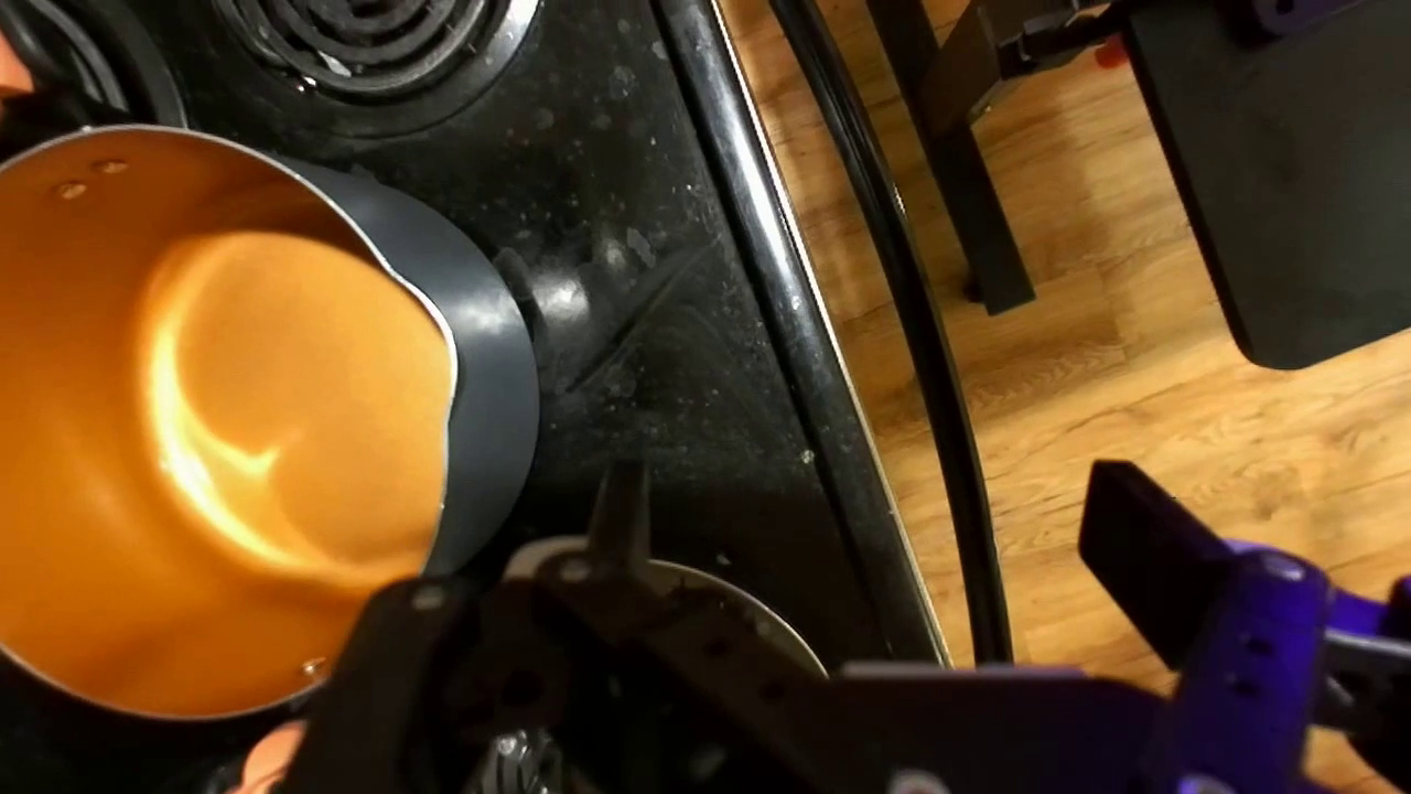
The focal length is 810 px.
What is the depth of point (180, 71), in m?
0.41
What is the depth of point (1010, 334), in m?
1.27
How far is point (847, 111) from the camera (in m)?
0.45
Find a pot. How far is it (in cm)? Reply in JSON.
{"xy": [271, 393], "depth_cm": 43.6}
